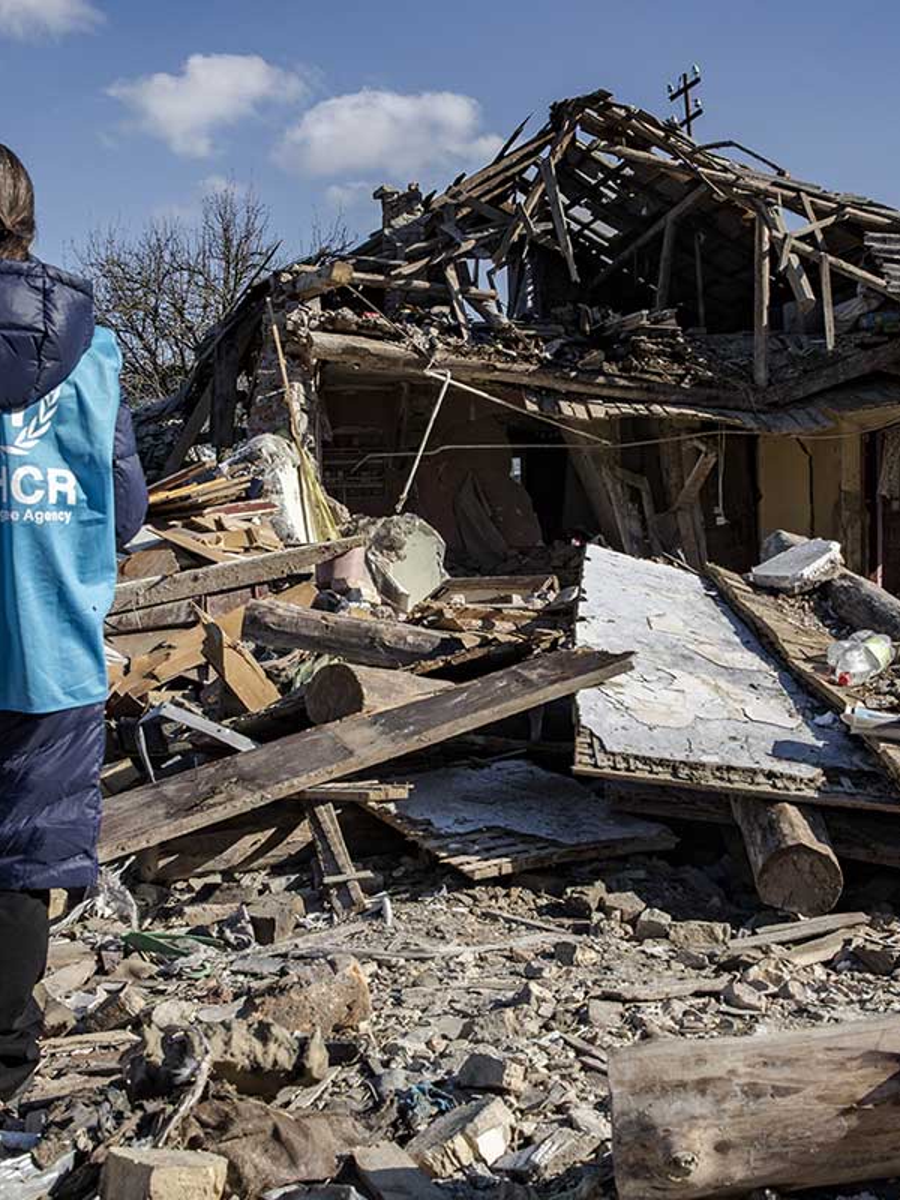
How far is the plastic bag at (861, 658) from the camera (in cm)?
554.3
